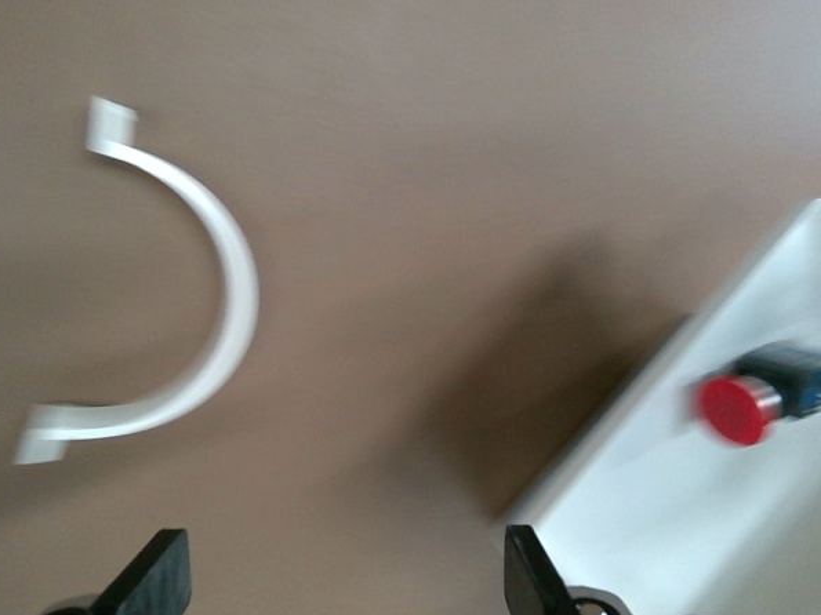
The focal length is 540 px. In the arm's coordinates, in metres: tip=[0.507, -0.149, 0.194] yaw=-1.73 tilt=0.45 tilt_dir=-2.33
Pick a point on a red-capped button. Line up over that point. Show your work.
Red-capped button: pixel (740, 406)
Where the gripper would land: (251, 343)
Error right in the image ≈ 0.250 m
Error up in the image ≈ -0.028 m
Image right, in the arm's axes = (cos(yaw), sin(yaw)) = (cos(-1.73), sin(-1.73)) = (-0.159, -0.987)
Image up, in the arm's axes = (-sin(yaw), cos(yaw)) = (0.987, -0.159)
Move = error right × image right + error up × image up = 0.250 × (-0.159, -0.987) + (-0.028) × (0.987, -0.159) = (-0.067, -0.242) m
Goal = tip + move = (0.507, -0.149) + (-0.067, -0.242) = (0.440, -0.391) m
Length of the move = √((-0.067)² + (-0.242)²) = 0.251 m
Lined up before the move (within 0.02 m)? 0.251 ≥ 0.02, so no
